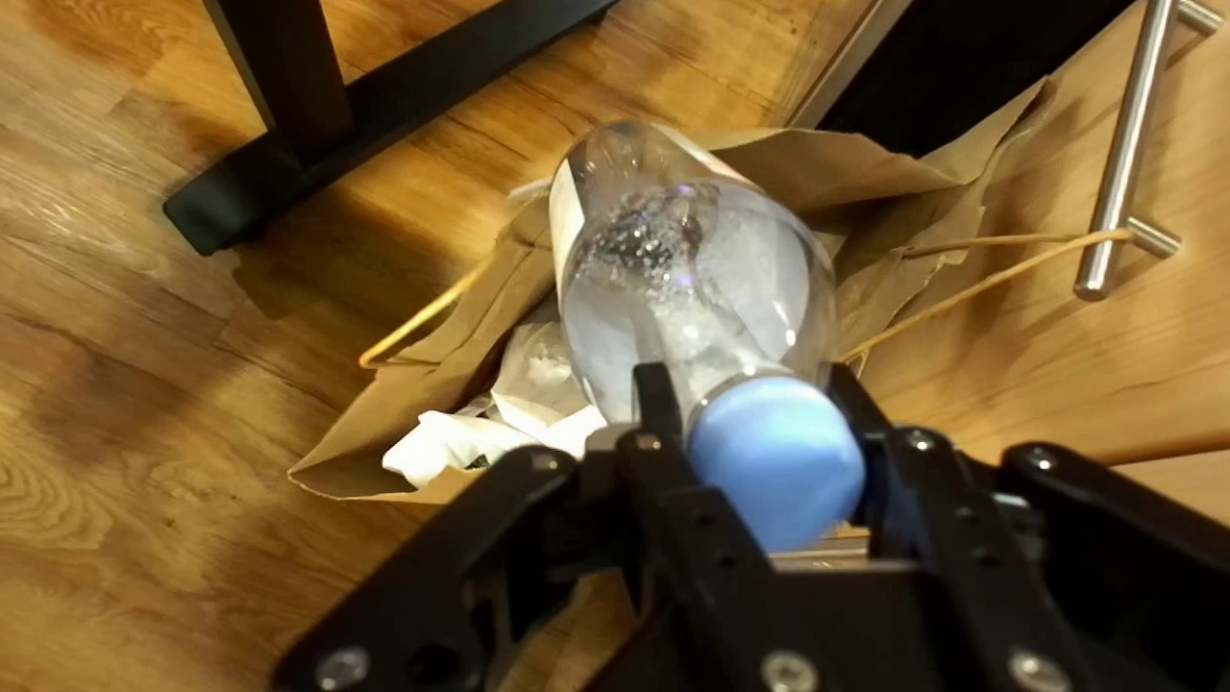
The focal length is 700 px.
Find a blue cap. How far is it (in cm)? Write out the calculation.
Position in the image: (774, 450)
Opposite edges: (724, 392), (838, 522)
Size in the image = sqrt((838 - 724)^2 + (522 - 392)^2) = 173 px
True size: about 3.4 cm
Depth = focal length * true size / size in the image = 700 * 3.4 / 173 = 13.8 cm
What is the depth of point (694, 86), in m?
1.037
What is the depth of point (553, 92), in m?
0.988
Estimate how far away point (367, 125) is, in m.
0.822
